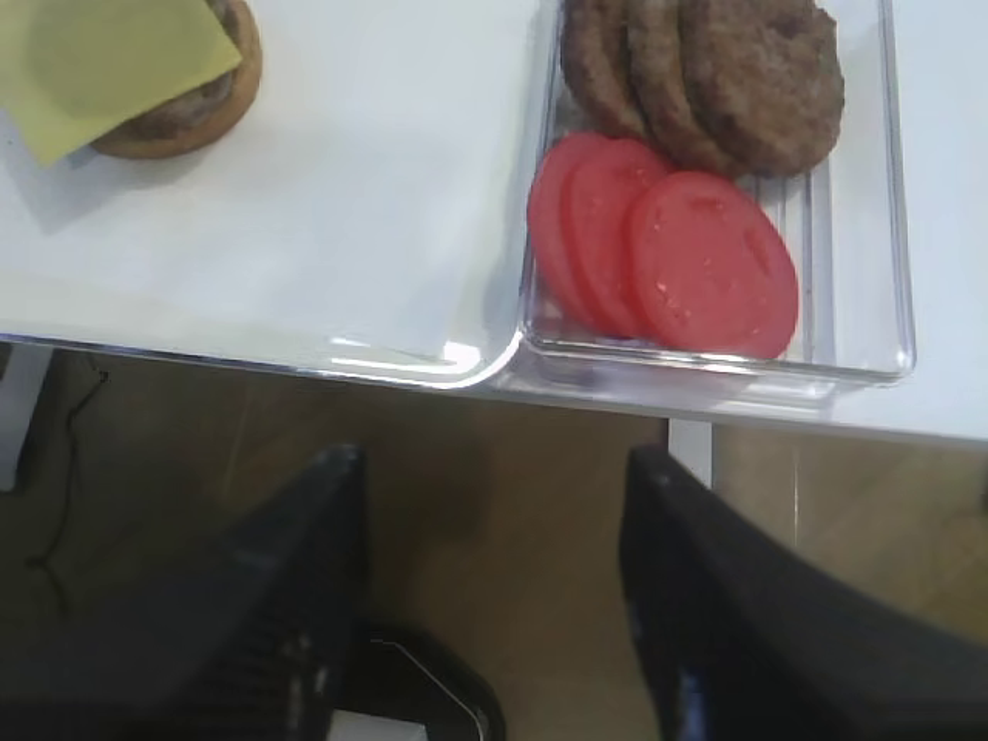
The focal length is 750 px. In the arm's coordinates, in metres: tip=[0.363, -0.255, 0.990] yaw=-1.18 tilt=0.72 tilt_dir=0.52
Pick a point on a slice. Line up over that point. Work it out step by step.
Slice: pixel (715, 284)
Spot straight below the gripper: (569, 596)
Offset right in the image ~ 0.070 m
Offset up in the image ~ 0.101 m
Image right, in the arm's axes = (cos(yaw), sin(yaw)) = (cos(-1.18), sin(-1.18)) = (0.381, -0.925)
Image up, in the arm's axes = (-sin(yaw), cos(yaw)) = (0.925, 0.381)
Move = offset right * image right + offset up * image up = 0.070 * (0.381, -0.925) + 0.101 * (0.925, 0.381) = (0.120, -0.026) m
New position = tip + move = (0.363, -0.255) + (0.120, -0.026) = (0.483, -0.281) m
Distance to move = sqrt(0.120**2 + (-0.026)**2) = 0.123 m
Lined up to begin with (within 0.02 m)? 0.123 >= 0.02, so no
